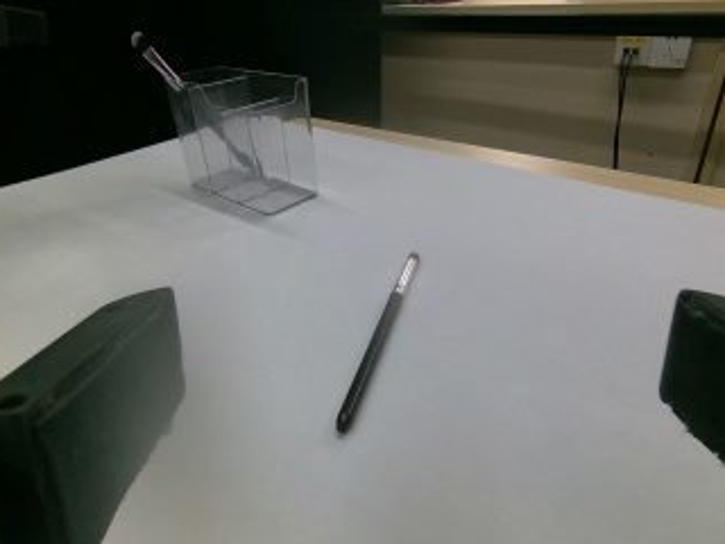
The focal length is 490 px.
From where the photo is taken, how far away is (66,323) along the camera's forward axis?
300 millimetres

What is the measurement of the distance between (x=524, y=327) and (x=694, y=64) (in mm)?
1317

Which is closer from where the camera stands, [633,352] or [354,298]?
[633,352]

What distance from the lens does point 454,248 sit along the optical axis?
13.61 inches

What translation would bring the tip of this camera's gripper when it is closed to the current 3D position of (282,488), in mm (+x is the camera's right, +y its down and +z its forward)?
(-43, 79, 81)

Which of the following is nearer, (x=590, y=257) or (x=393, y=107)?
(x=590, y=257)

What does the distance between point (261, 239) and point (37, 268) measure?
0.162m

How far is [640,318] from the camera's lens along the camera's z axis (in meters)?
0.264

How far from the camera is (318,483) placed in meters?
0.194

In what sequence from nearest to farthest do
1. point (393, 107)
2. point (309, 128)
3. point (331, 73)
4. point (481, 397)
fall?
point (481, 397)
point (309, 128)
point (331, 73)
point (393, 107)

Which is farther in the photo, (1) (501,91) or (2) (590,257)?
(1) (501,91)

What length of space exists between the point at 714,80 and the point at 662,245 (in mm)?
1189

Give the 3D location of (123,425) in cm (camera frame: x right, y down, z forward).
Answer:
(-3.4, 2.2, 7.0)

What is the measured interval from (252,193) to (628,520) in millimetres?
339

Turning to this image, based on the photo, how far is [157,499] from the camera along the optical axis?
0.635 ft

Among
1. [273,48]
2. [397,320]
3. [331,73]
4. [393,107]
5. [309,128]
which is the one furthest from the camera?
[393,107]

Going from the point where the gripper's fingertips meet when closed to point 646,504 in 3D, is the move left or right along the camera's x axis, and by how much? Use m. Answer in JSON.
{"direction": "right", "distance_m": 0.091}

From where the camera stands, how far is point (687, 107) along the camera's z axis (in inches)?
49.21

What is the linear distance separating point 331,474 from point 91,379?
151 mm

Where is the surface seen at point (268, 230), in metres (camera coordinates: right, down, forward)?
(-0.074, -0.033, 0.390)

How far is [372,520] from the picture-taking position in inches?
7.04

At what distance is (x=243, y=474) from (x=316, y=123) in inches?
24.44

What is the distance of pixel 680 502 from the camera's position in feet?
0.570

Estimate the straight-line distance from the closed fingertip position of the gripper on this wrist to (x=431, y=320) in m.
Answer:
0.169

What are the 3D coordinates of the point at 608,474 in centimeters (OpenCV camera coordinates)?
(9.4, 7.8, 18.6)

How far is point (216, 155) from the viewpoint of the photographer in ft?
1.384

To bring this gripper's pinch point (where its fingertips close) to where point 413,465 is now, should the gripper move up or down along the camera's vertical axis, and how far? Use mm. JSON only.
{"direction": "down", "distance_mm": 72}
